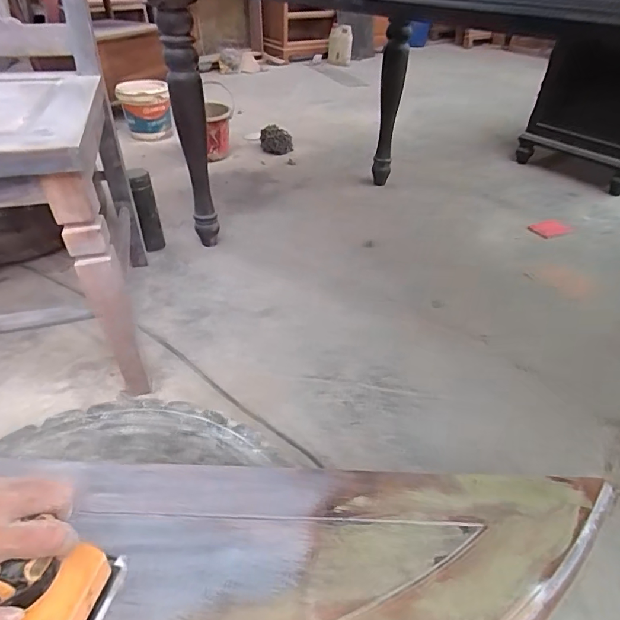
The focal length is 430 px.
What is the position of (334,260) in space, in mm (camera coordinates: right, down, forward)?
(68, -137, 1188)

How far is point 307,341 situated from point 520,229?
79.6 cm

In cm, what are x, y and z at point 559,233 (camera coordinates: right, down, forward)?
(75.4, -23.0, 129.6)

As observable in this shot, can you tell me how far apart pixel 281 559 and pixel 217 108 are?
1753 millimetres

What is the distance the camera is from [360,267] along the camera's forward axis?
3.820ft

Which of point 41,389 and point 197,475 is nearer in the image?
point 197,475

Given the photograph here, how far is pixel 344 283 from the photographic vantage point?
111.0cm

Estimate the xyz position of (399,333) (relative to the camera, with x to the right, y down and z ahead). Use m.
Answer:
(0.200, 0.053, 0.964)

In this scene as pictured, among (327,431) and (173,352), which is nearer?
(327,431)

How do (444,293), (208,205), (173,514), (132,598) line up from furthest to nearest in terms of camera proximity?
(208,205)
(444,293)
(173,514)
(132,598)

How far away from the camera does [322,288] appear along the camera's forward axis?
1105mm

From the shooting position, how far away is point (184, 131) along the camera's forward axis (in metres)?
1.077

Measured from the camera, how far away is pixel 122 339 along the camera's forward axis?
738 mm

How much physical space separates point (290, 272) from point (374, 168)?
2.107 feet

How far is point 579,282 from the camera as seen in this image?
3.583 ft

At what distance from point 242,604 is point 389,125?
1.449 metres

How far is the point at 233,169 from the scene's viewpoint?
5.795 feet

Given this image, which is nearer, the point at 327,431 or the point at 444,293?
the point at 327,431

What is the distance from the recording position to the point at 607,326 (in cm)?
96.8

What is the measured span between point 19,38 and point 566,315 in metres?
1.300

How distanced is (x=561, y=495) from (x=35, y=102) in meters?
0.929

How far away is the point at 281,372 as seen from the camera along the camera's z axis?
0.878 metres

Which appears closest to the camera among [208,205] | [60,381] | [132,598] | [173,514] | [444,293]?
[132,598]
